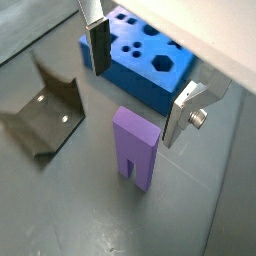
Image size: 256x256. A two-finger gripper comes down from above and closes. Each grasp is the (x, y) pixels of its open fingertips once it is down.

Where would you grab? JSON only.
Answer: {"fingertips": [[108, 150], [162, 139]]}

